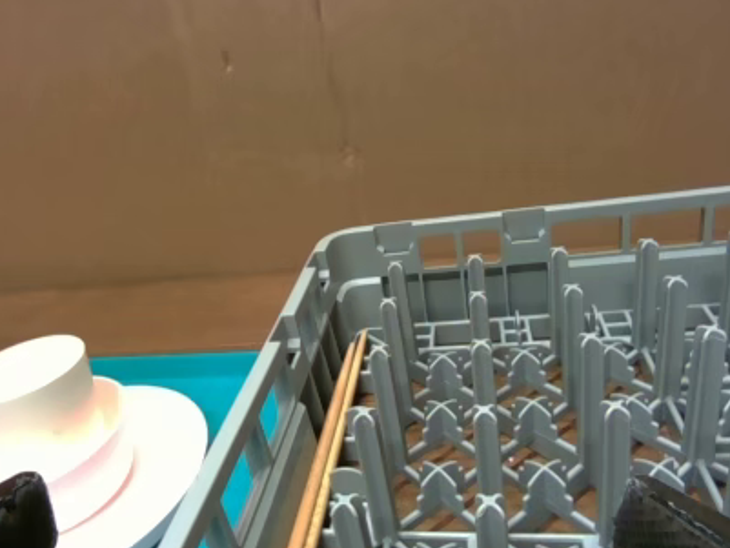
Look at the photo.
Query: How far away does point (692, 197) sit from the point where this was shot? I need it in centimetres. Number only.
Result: 40.4
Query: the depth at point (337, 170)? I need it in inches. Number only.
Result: 24.3
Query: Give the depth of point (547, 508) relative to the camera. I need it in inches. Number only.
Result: 11.7
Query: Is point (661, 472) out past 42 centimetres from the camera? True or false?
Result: false
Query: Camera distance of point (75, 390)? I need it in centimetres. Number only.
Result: 34.2
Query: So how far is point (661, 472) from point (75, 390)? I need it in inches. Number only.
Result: 12.6
